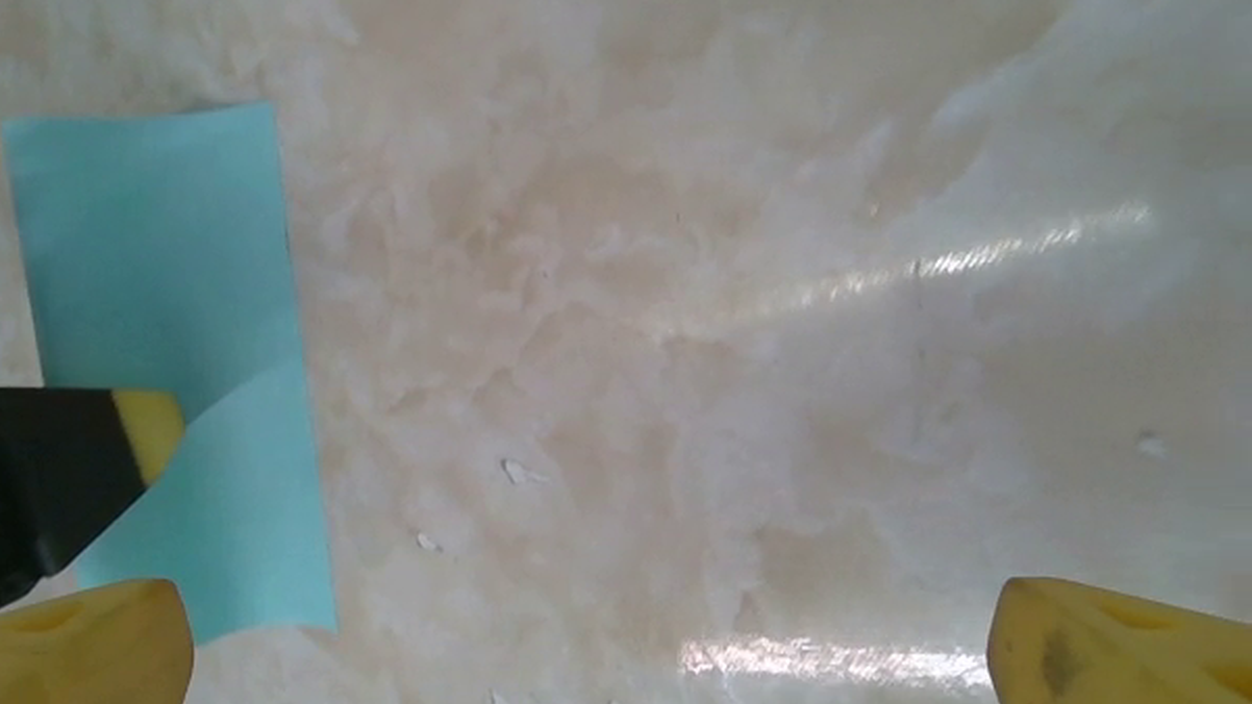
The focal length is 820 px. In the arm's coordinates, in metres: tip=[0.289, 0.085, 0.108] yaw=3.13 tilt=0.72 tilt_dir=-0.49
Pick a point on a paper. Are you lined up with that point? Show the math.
Paper: at (153, 219)
Spot straight below the gripper: (882, 424)
Error right in the picture: about -0.283 m
Error up in the picture: about 0.040 m
Picture right, in the arm's axes = (cos(yaw), sin(yaw)) = (cos(3.13), sin(3.13)) = (-1.000, 0.012)
Picture up, in the arm's axes = (-sin(yaw), cos(yaw)) = (-0.012, -1.000)
Move = error right * picture right + error up * picture up = -0.283 * (-1.000, 0.012) + 0.040 * (-0.012, -1.000) = (0.283, -0.043) m
New position = tip + move = (0.289, 0.085) + (0.283, -0.043) = (0.572, 0.042) m
Length of the move = sqrt(0.283^2 + (-0.043)^2) = 0.286 m
Lined up (within 0.02 m)? 0.286 >= 0.02, so no
